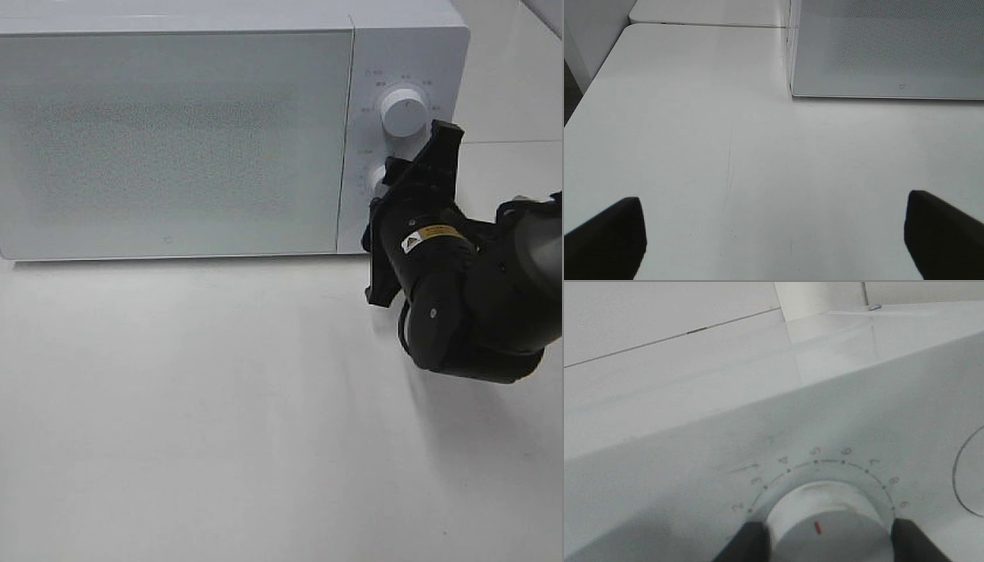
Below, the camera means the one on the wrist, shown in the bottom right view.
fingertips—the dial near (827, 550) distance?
Around 12 millimeters to the dial near (827, 550).
